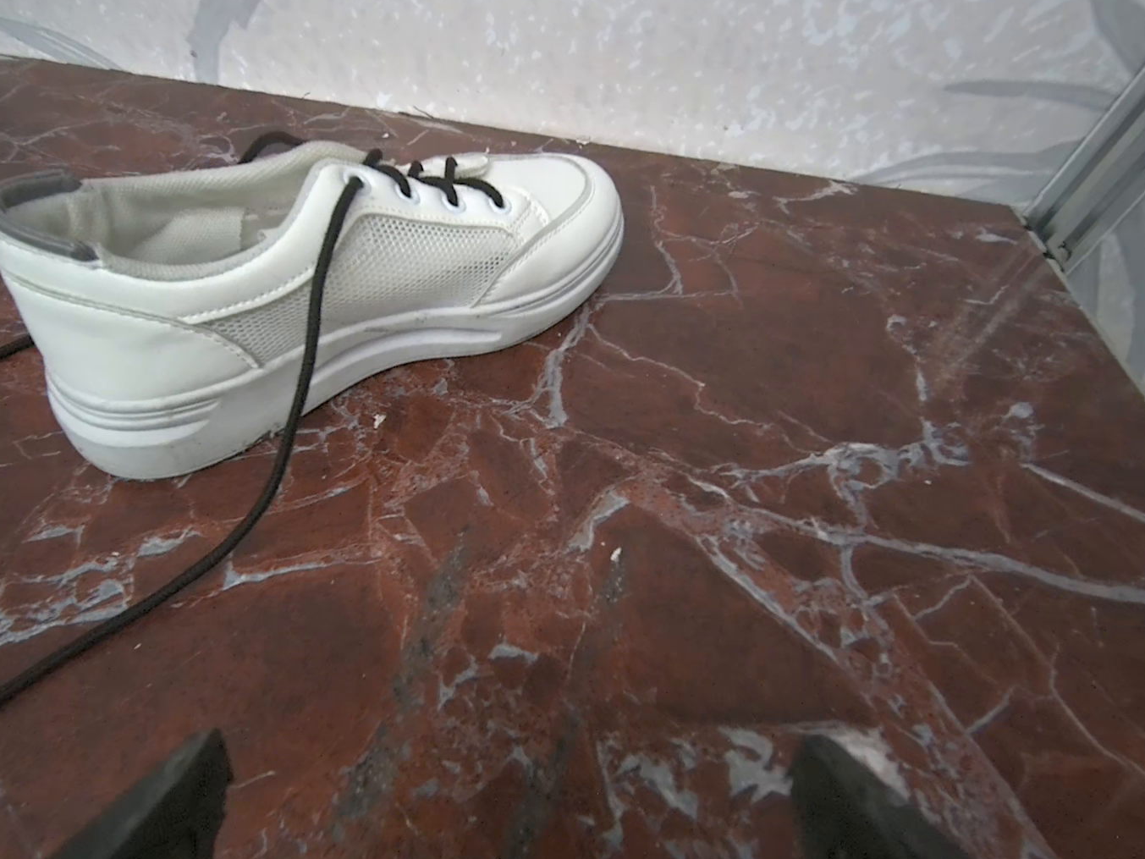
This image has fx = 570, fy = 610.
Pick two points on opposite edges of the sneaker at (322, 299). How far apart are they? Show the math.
Real span ≈ 21.5 cm
Opposite edges: (31, 334), (610, 266)
Span in pixels = √((610 - 31)² + (334 - 266)²) = 583 px
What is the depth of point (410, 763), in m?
0.16
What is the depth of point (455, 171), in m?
0.24
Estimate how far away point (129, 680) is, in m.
0.17
